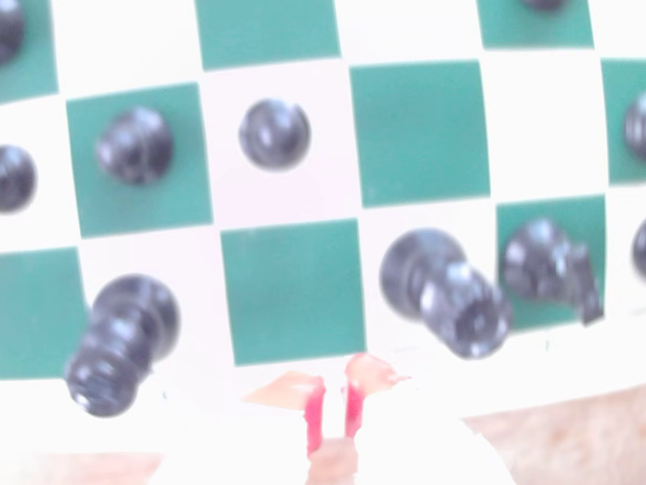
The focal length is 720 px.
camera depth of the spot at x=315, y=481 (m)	0.196
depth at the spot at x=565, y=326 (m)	0.196
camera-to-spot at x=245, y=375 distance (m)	0.189
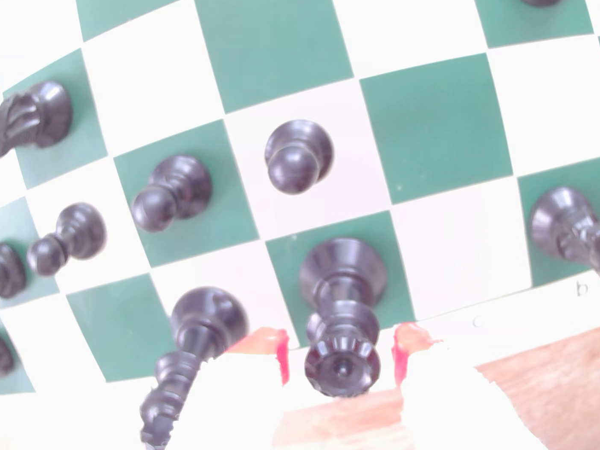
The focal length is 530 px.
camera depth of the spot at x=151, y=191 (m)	0.118
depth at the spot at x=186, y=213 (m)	0.142
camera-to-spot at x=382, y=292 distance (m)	0.144
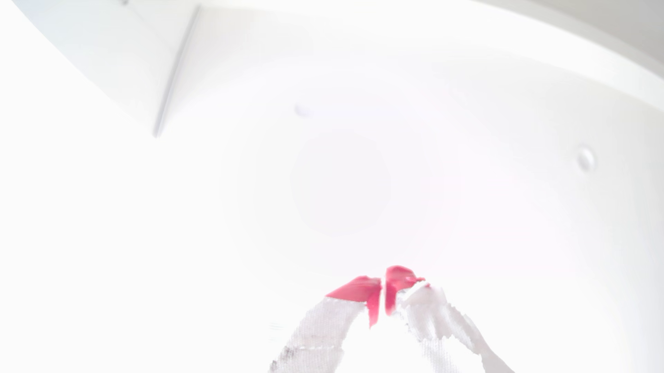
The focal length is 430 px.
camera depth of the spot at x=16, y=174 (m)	0.332
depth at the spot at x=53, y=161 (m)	0.352
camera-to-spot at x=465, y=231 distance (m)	0.377
